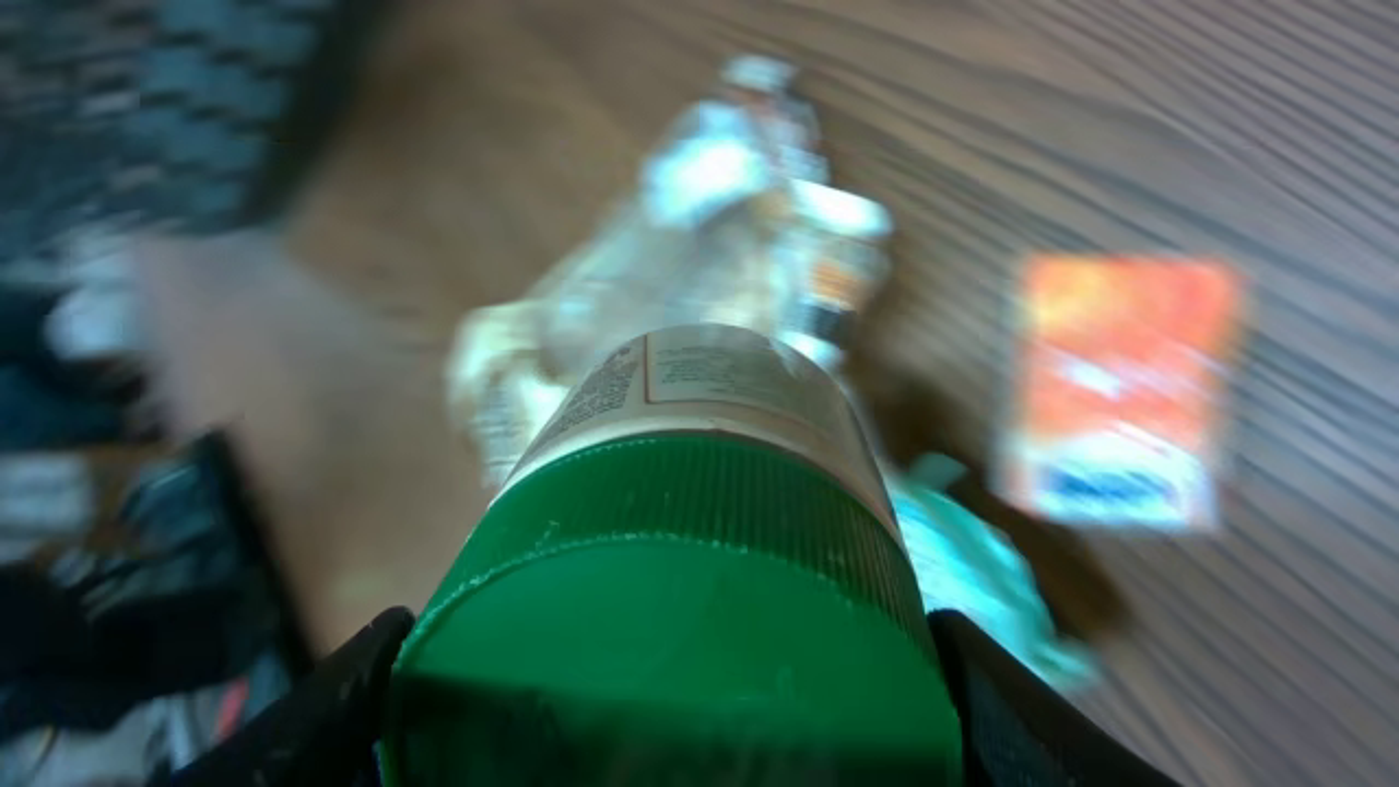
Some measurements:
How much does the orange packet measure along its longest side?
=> 74 millimeters
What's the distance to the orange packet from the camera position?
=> 192 millimeters
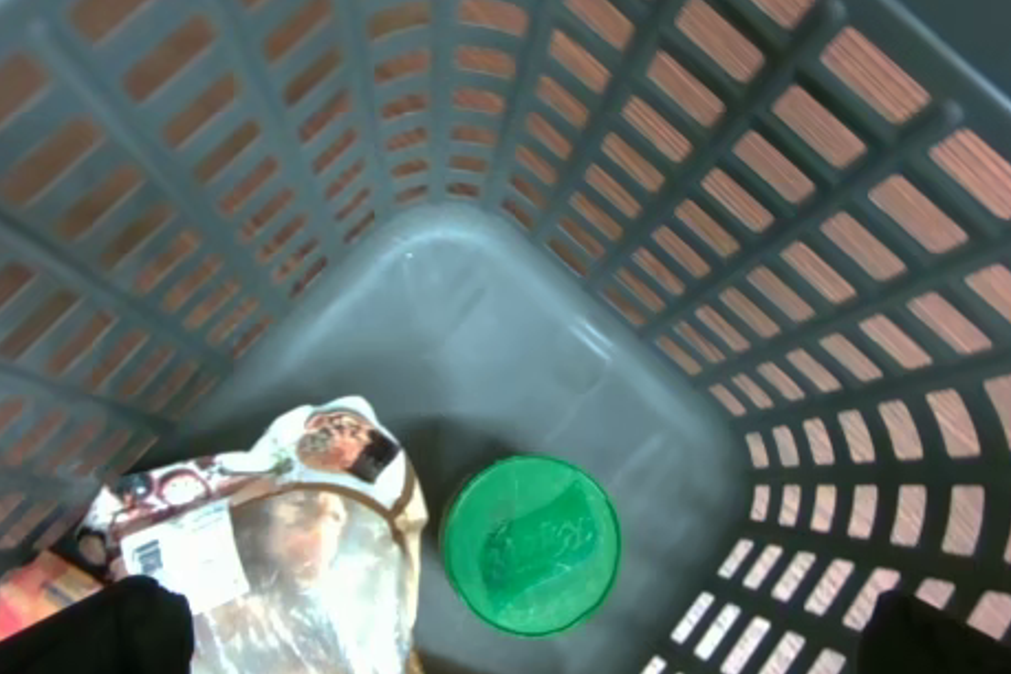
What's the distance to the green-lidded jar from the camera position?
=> 261 millimeters
